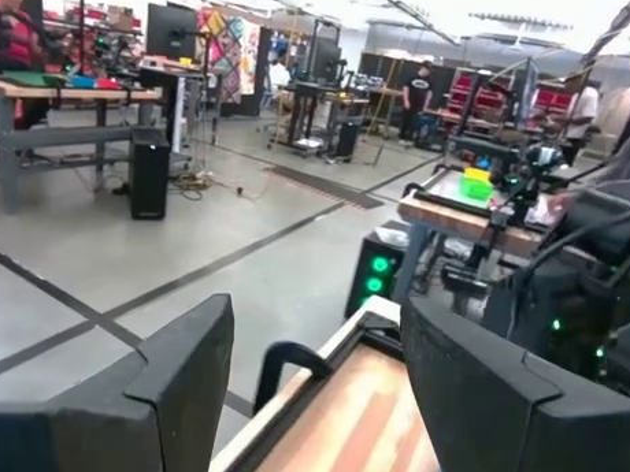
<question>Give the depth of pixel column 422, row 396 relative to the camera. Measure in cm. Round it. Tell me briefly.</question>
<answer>The camera is 9 centimeters from pixel column 422, row 396.</answer>
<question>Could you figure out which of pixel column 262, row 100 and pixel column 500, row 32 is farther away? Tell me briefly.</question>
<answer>Pixel column 262, row 100, it's more distant.</answer>
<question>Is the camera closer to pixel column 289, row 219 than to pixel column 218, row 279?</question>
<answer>nope</answer>
